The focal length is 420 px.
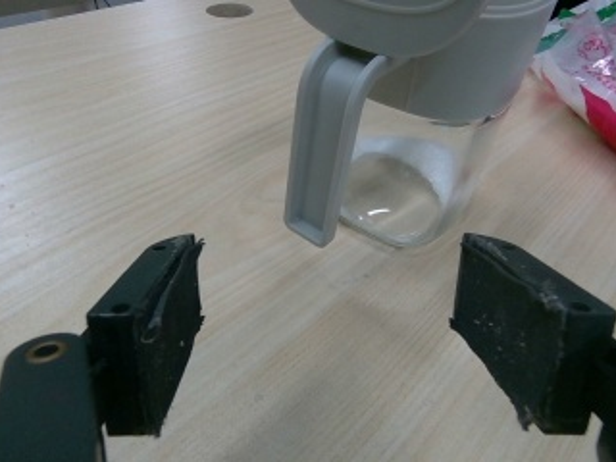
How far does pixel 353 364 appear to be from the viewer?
15.4 centimetres

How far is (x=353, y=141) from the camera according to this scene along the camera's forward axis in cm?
13.6

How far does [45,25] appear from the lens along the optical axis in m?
0.372

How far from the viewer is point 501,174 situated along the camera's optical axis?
0.249 m

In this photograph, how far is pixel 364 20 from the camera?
0.397 ft

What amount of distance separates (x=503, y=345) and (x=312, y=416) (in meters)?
0.077

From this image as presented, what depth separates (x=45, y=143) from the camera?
23.9 centimetres

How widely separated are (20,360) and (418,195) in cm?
20.1

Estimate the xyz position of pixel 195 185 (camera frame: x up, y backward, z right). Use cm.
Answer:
(2.4, -22.1, -6.0)

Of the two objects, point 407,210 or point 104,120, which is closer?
point 407,210

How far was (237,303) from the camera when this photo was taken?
16.9cm

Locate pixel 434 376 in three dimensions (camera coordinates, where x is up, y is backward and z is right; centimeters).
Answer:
(-5.3, -15.3, 4.6)

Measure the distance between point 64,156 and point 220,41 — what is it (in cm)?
19.9

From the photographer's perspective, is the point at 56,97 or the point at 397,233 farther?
the point at 56,97

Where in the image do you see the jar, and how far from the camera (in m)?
(410, 181), 0.236 m

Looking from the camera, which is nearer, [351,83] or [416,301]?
[351,83]

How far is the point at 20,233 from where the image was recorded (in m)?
0.187

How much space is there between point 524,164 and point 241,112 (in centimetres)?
18.3
